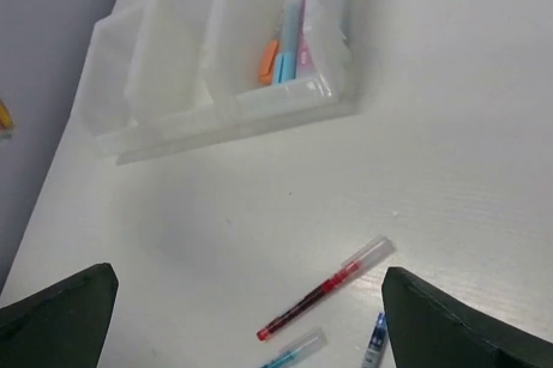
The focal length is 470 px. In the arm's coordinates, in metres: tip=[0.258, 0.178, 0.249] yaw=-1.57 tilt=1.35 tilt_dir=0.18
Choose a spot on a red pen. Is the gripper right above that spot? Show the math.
Red pen: pixel (380, 247)
Spot straight below the gripper: (466, 355)
Gap right in the image: about -0.051 m
Gap up in the image: about 0.087 m
Image right, in the arm's axes = (cos(yaw), sin(yaw)) = (cos(-1.57), sin(-1.57)) = (0.001, -1.000)
Image up, in the arm's axes = (-sin(yaw), cos(yaw)) = (1.000, 0.001)
Move = gap right * image right + gap up * image up = -0.051 * (0.001, -1.000) + 0.087 * (1.000, 0.001) = (0.087, 0.051) m
Target = tip + move = (0.258, 0.178) + (0.087, 0.051) = (0.345, 0.229) m
Length of the move = sqrt(0.087^2 + 0.051^2) = 0.101 m
Lined up (within 0.02 m)? 0.101 >= 0.02, so no
